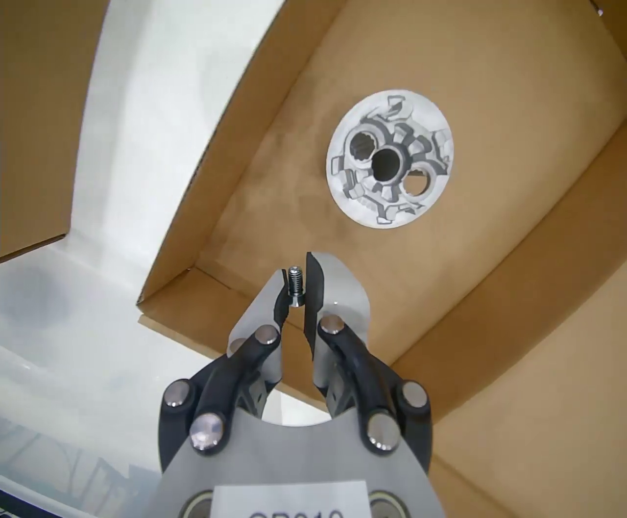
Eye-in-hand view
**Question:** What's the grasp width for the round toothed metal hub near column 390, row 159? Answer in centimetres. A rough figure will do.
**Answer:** 6 cm.

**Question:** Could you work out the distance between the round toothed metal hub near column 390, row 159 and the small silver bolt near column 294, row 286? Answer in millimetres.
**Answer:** 75 mm.

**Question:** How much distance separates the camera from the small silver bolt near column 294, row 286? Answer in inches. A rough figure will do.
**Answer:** 5 in.

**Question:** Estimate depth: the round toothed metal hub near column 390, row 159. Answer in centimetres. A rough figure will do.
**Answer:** 11 cm.

